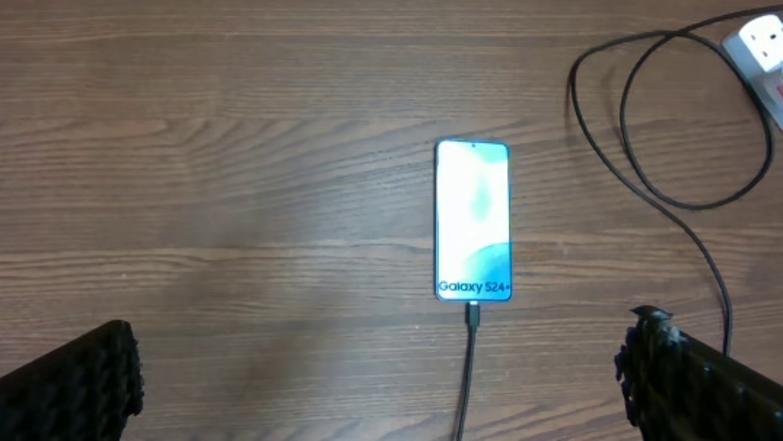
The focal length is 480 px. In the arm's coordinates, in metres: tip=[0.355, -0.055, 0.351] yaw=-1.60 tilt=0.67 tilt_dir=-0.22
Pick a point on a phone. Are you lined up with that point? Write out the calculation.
Phone: pixel (471, 173)
Going straight down, the gripper lands at: (309, 289)
Gap right in the picture ≈ 0.156 m
Gap up in the picture ≈ 0.114 m
Picture right, in the arm's axes = (cos(yaw), sin(yaw)) = (cos(-1.60), sin(-1.60)) = (-0.029, -1.000)
Picture up, in the arm's axes = (-sin(yaw), cos(yaw)) = (1.000, -0.029)
Move = gap right · picture right + gap up · picture up = 0.156 · (-0.029, -1.000) + 0.114 · (1.000, -0.029) = (0.109, -0.159) m
New position = tip + move = (0.355, -0.055) + (0.109, -0.159) = (0.464, -0.214) m
Length of the move = √(0.109² + (-0.159)²) = 0.193 m
Lined up (within 0.02 m)? 0.193 ≥ 0.02, so no
